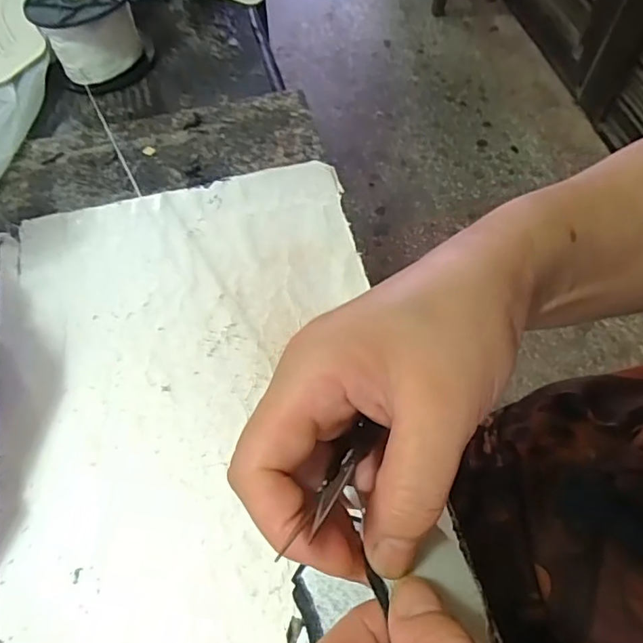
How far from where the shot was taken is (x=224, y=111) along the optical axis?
18.90 inches

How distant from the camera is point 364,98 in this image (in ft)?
5.52

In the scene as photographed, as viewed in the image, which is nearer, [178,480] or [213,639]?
[213,639]

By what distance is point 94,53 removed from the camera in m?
0.48

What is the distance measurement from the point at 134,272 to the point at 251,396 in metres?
0.13

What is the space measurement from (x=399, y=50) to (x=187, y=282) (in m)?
1.65

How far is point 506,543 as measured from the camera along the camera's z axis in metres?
0.42

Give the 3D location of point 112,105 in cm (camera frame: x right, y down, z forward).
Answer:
(-18.5, -18.9, 49.6)

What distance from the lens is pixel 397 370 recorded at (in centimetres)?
17.1

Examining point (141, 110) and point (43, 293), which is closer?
point (43, 293)

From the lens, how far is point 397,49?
1.79 metres

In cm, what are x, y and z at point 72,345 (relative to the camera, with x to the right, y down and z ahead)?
(-16.6, 1.7, 35.5)

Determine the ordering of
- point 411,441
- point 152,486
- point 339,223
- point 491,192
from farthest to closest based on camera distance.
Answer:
point 491,192, point 339,223, point 152,486, point 411,441

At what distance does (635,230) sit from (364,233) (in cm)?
117.6

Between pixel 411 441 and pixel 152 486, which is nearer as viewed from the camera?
pixel 411 441

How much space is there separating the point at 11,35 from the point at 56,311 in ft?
0.96

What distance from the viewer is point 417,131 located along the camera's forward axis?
1613 millimetres

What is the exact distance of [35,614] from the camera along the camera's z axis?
26.5 cm

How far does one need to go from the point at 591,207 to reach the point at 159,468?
256 mm

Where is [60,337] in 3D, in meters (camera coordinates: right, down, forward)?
(-0.175, 0.012, 0.357)

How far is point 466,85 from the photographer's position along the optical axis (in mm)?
1685

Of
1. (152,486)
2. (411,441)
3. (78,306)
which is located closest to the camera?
(411,441)

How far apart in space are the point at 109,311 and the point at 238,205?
0.410ft
